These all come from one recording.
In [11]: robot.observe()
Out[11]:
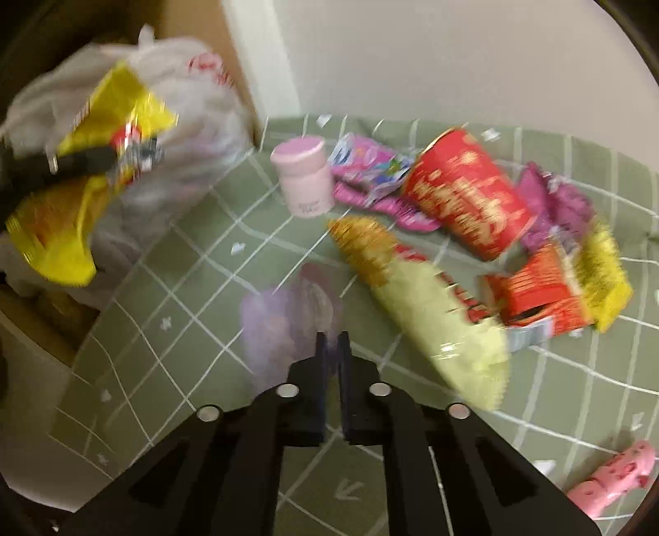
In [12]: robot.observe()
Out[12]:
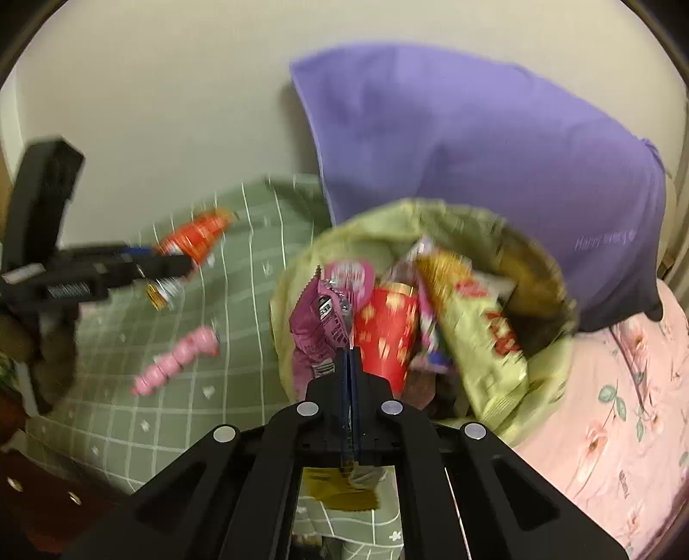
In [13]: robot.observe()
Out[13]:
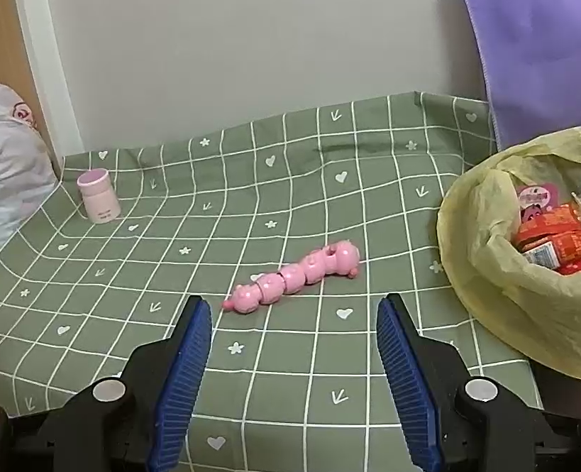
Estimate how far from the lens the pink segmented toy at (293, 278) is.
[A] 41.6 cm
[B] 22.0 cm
A
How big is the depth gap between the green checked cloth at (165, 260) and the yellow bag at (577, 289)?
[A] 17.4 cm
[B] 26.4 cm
B
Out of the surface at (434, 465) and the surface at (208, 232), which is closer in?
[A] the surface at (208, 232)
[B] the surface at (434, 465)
B
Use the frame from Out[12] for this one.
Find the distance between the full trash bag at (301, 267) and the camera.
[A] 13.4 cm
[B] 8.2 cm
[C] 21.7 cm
C
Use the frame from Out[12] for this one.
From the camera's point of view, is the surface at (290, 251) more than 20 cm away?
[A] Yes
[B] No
A
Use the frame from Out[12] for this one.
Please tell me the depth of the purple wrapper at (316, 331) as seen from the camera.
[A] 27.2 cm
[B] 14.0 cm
B
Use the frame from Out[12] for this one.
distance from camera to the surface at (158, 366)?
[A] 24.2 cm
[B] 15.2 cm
A
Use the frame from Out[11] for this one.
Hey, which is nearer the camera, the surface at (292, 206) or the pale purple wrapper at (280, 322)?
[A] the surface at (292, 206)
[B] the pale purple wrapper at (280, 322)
B
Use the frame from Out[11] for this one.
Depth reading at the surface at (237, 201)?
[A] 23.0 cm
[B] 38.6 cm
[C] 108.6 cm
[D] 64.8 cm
A
